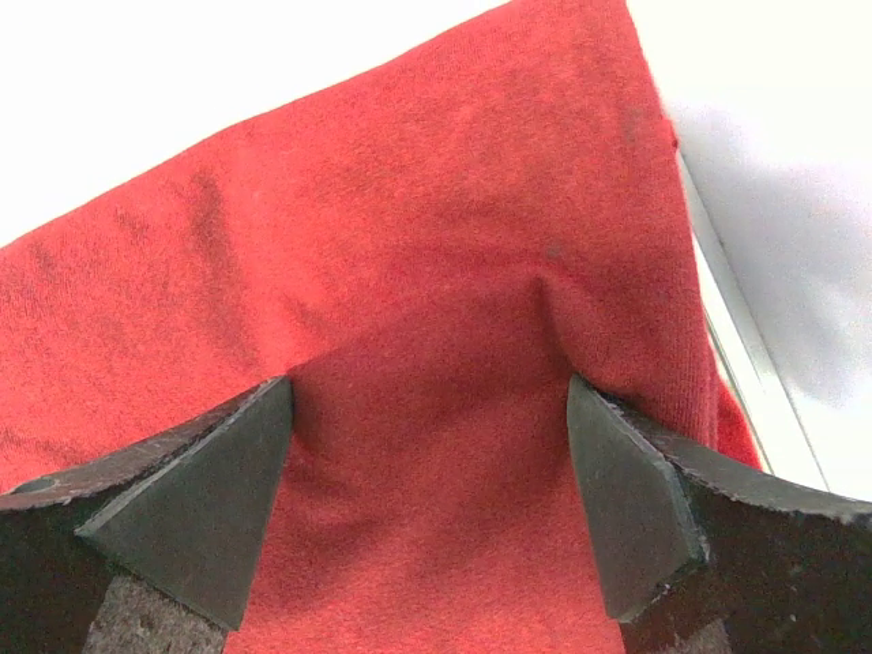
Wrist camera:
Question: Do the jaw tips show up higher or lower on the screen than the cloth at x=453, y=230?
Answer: Lower.

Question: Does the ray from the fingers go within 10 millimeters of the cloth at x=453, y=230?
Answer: No.

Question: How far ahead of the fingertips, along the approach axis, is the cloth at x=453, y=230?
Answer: Around 27 millimeters.

